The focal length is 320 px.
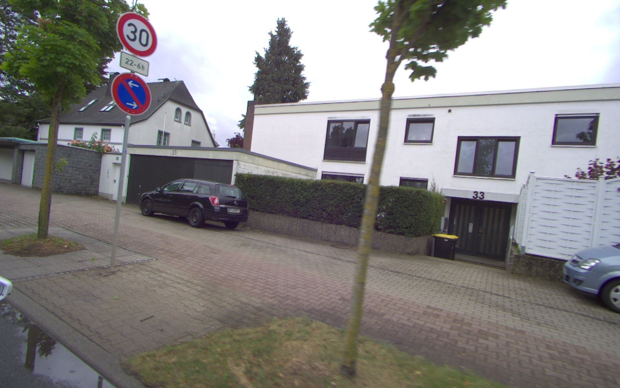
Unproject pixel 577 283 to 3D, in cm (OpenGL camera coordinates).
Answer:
(498, -145, -596)

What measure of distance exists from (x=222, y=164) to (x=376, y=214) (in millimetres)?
11534

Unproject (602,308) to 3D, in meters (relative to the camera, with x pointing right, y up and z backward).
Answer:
(5.22, -1.83, -5.71)

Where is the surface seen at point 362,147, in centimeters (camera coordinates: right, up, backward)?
(318, 333, -1999)

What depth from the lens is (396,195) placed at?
9217mm

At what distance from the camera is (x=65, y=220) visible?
8.73 m

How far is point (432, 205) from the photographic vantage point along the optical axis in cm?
988

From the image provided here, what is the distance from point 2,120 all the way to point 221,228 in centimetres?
3838

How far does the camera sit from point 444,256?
33.7ft

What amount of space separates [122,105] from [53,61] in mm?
1294

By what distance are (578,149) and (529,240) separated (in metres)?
7.03

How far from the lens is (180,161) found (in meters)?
14.7

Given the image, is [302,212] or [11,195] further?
[11,195]

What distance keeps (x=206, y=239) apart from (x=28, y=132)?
131 feet

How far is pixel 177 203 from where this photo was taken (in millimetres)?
10454

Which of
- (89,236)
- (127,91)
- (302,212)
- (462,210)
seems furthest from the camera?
(462,210)

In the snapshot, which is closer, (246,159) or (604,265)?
(604,265)

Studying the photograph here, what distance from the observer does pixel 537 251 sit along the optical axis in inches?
301

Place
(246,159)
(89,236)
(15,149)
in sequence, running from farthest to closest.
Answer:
(15,149) → (246,159) → (89,236)

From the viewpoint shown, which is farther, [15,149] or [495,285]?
[15,149]

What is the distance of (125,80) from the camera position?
15.5ft

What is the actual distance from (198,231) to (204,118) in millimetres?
26867

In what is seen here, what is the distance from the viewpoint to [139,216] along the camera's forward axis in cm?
1113
